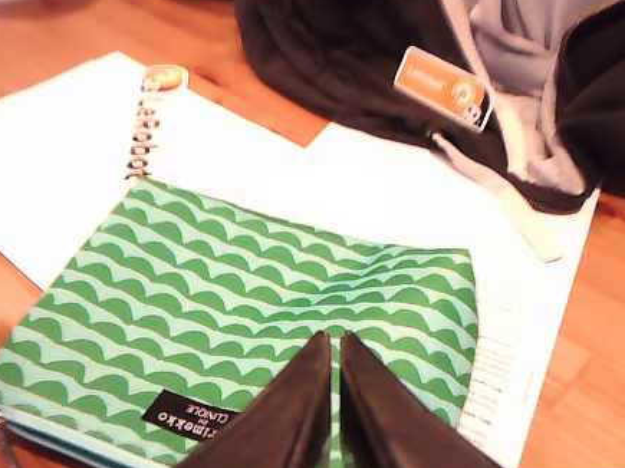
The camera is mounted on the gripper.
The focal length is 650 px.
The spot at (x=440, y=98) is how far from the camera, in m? 0.531
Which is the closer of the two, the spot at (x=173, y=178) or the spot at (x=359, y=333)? spot at (x=359, y=333)
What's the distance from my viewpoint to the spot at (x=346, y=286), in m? 0.341
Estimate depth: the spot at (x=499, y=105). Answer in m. 0.504
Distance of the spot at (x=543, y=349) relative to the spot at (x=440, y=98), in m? 0.250
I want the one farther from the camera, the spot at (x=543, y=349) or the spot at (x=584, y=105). spot at (x=584, y=105)
